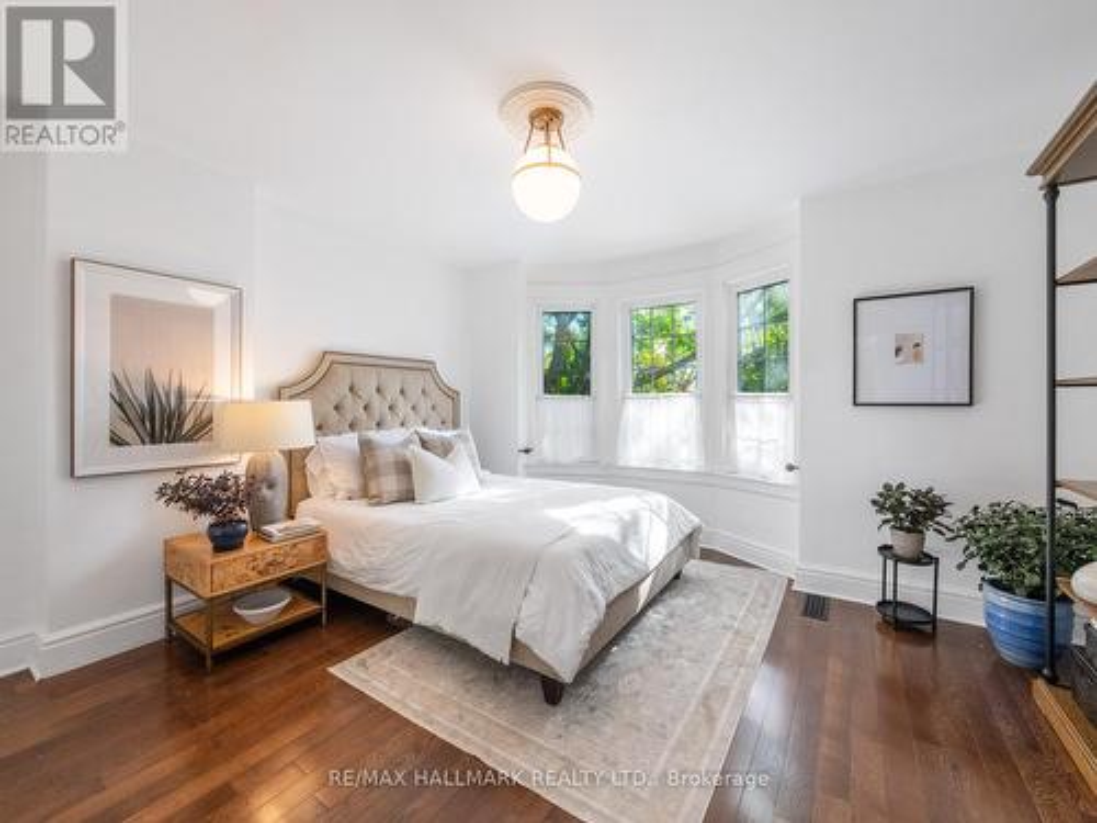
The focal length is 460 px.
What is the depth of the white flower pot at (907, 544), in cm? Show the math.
Edges: (890, 544), (925, 544)
Actual span ≈ 18.4 cm
Apparent span = 925 - 890 = 35 px
Depth = focal length · actual span / apparent span = 460 · 18.4 / 35 = 241.8 cm
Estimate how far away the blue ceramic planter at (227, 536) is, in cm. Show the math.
Edges: (206, 532), (248, 532)
Actual span ≈ 19.9 cm
Apparent span = 248 - 206 = 42 px
Depth = focal length · actual span / apparent span = 460 · 19.9 / 42 = 218.0 cm
